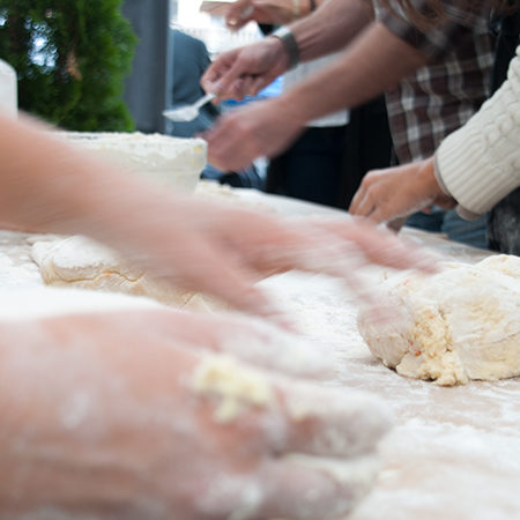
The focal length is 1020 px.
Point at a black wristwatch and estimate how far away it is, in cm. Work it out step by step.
Pixel: (288, 44)
Edges: (280, 27), (296, 65)
Size in the image = sqrt((296 - 280)^2 + (65 - 27)^2) = 41 px
Physical size ≈ 6.0 cm
Distance from the camera = focal length * physical size / size in the image = 1020 * 6.0 / 41 = 149.3 cm
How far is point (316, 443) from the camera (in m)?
0.59
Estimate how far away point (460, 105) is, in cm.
136.5
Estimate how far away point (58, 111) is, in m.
1.57
